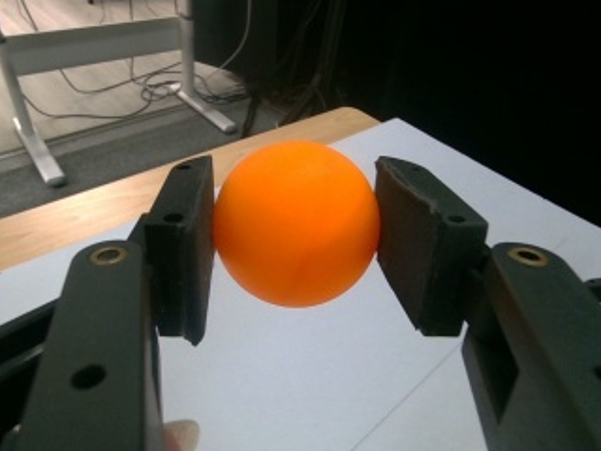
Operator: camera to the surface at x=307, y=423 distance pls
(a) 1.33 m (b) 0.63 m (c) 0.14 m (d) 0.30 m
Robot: d
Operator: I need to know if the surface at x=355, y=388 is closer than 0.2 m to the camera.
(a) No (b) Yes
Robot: a
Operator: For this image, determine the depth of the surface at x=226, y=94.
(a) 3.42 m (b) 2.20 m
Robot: b
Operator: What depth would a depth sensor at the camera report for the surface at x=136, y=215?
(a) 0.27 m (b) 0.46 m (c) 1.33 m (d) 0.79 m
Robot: b
